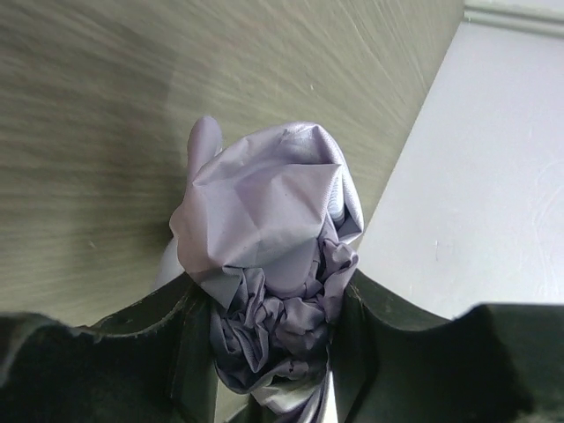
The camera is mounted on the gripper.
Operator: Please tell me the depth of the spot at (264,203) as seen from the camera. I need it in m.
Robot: Approx. 0.104 m.
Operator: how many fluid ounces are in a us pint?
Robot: 16 us fluid ounces
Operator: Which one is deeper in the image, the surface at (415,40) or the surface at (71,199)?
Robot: The surface at (415,40).
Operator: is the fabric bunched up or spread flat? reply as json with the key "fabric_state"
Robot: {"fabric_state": "bunched up"}
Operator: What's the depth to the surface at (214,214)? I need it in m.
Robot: Approx. 0.102 m.
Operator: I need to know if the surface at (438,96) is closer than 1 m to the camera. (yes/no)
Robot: Yes.
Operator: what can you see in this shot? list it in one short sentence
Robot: there's a pale purple-grey bundle of fabric, dark gripper fingers, a brownish-grey wood-grain surface and a white area off to the right.
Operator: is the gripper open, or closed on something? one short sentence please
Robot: it's closed on something, with its dark fingers pinching it from both sides.
